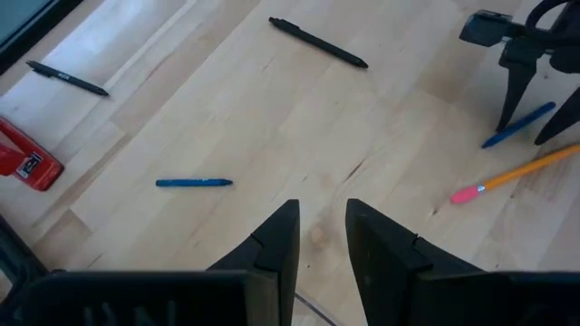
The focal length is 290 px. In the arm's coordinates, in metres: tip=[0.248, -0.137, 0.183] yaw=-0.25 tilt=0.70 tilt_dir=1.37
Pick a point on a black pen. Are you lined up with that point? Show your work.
Black pen: at (316, 43)
Going straight down, the gripper lands at: (312, 252)
Error right in the image ~ 0.012 m
Error up in the image ~ 0.250 m
Image right, in the arm's axes = (cos(yaw), sin(yaw)) = (cos(-0.25), sin(-0.25)) = (0.969, -0.247)
Image up, in the arm's axes = (-sin(yaw), cos(yaw)) = (0.247, 0.969)
Move = error right * image right + error up * image up = 0.012 * (0.969, -0.247) + 0.250 * (0.247, 0.969) = (0.073, 0.239) m
New position = tip + move = (0.248, -0.137) + (0.073, 0.239) = (0.321, 0.102) m
Distance to move = sqrt(0.073**2 + 0.239**2) = 0.250 m
Lined up (within 0.02 m)? 0.250 >= 0.02, so no
